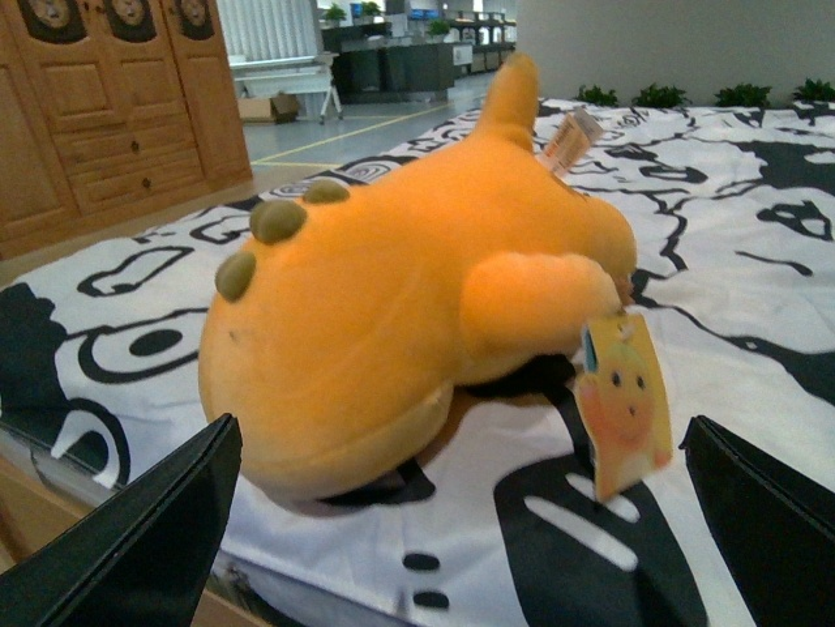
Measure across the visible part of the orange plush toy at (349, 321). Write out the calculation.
Actual size ≈ 20.6 cm
Opposite edges: (204, 408), (573, 189)
Apparent size = √((573 - 204)² + (408 - 189)²) = 429 px
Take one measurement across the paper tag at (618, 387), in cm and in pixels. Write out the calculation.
Actual size ≈ 7.0 cm
Opposite edges: (603, 317), (639, 481)
Apparent size = √((639 - 603)² + (481 - 317)²) = 168 px
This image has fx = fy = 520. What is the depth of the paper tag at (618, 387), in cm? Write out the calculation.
Depth = focal length × actual size / apparent size = 520 × 7.0 / 168 = 21.7 cm
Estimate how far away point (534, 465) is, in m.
0.233
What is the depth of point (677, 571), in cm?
18.7
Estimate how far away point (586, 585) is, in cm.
18.9
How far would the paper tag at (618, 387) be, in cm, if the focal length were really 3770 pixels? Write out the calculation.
Depth = focal length × actual size / apparent size = 3770 × 7.0 / 168 = 157.1 cm
